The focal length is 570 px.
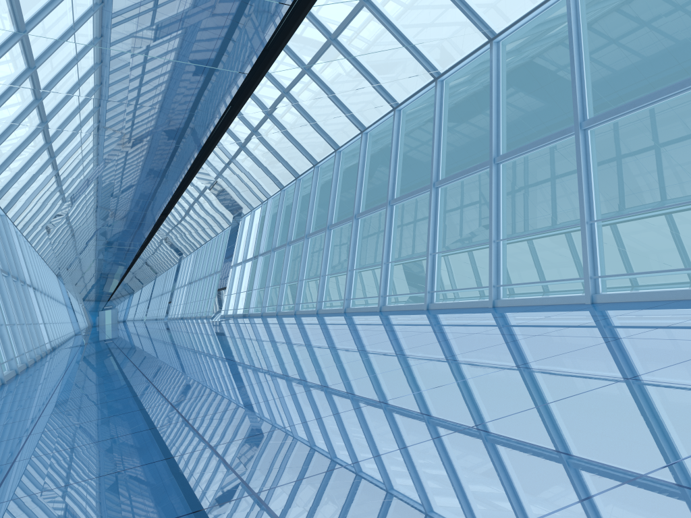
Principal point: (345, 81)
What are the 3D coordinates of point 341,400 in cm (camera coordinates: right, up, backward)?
(-3, -205, -365)

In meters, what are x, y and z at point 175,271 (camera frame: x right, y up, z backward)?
(-15.31, -17.12, -51.35)

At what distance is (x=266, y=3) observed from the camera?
6.08 m

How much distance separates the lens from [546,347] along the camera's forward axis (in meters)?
4.37

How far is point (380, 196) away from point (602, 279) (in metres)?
22.1

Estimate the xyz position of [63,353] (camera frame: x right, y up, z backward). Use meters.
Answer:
(-8.06, -7.81, -16.35)

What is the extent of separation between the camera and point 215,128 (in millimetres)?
10448

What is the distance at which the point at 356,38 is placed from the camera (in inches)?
307

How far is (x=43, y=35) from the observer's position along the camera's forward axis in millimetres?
6918

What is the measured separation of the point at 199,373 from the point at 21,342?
9.00 metres

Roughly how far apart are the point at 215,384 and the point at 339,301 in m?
28.0

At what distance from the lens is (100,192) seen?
50.0 ft

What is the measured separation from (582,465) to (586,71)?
5627 cm

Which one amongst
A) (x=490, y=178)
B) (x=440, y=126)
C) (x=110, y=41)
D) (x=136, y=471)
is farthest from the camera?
(x=440, y=126)

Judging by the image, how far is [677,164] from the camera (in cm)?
5215

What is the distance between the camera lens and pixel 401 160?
40.5 m

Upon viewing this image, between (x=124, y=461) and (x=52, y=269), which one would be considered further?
(x=52, y=269)

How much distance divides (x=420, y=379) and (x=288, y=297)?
1238 inches

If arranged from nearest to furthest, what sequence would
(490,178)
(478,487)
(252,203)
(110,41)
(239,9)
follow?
1. (478,487)
2. (239,9)
3. (110,41)
4. (490,178)
5. (252,203)

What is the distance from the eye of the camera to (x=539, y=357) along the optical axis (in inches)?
158

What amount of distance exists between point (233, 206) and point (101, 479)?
66.4 ft

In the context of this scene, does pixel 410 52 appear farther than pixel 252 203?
No

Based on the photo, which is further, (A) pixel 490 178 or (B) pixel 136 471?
(A) pixel 490 178
